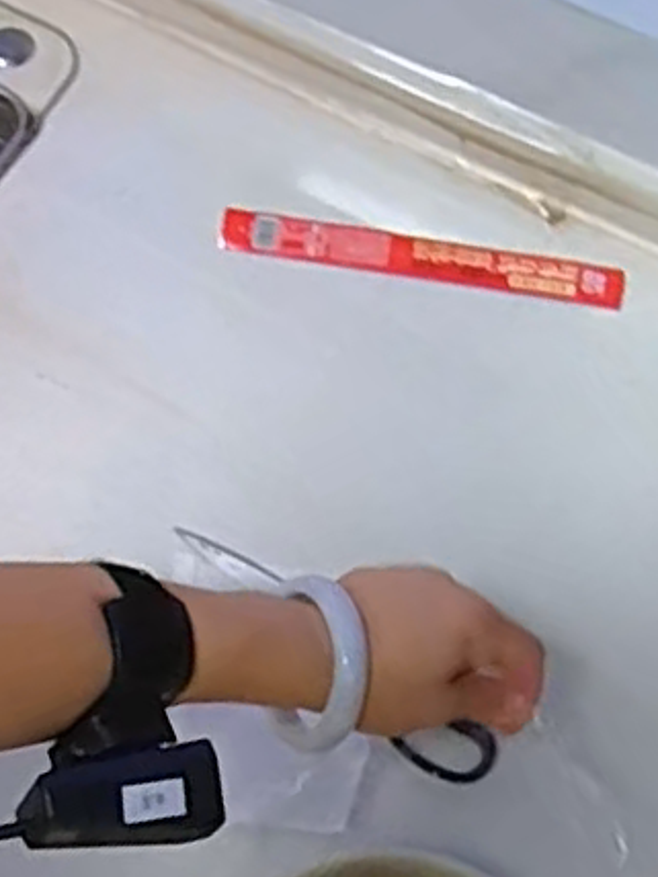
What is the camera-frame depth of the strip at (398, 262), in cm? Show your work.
Edges: (221, 227), (624, 288)
Physical span across the view ≈ 26.2 cm
Span in the image = √((624 - 221)² + (288 - 227)²) = 408 px
Focal length ≈ 1150 px
Depth = focal length · physical span / span in the image = 1150 · 26.2 / 408 = 73.8 cm
